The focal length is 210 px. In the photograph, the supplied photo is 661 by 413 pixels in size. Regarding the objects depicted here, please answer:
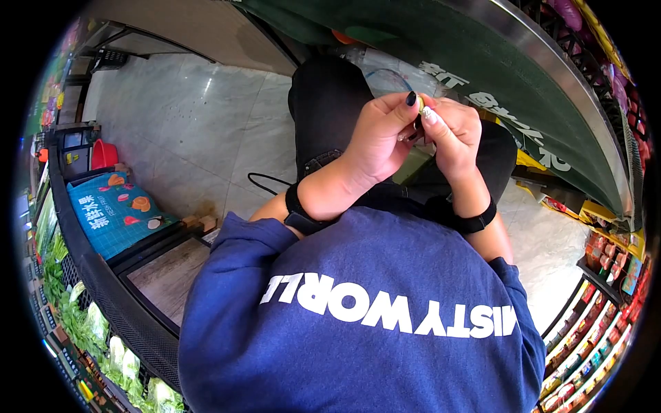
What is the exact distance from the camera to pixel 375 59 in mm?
558

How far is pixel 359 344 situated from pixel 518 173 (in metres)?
1.248

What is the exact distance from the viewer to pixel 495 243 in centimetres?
22.8

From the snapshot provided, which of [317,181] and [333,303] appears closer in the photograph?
[333,303]

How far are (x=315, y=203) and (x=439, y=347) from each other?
197mm

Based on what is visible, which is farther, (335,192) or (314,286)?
(335,192)

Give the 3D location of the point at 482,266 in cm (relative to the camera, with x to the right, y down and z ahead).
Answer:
(15.4, 6.4, 18.0)

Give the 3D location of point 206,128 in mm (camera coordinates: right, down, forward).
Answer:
(-785, -466, 1032)

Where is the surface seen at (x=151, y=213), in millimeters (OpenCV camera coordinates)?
(-1227, 46, 989)

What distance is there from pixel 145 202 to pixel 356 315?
4.804 ft

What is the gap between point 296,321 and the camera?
0.457ft

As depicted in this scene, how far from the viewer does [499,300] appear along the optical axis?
0.151 m

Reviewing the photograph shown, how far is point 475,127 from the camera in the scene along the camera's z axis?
153 millimetres

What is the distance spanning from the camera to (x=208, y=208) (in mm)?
1178

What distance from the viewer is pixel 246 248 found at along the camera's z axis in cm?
20.4

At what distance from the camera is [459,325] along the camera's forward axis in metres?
0.143

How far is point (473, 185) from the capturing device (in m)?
0.203

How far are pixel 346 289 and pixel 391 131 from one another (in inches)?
5.65

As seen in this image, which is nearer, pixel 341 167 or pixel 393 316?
pixel 393 316

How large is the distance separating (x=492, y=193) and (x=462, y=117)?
297 millimetres

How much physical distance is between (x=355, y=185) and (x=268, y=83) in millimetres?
1006
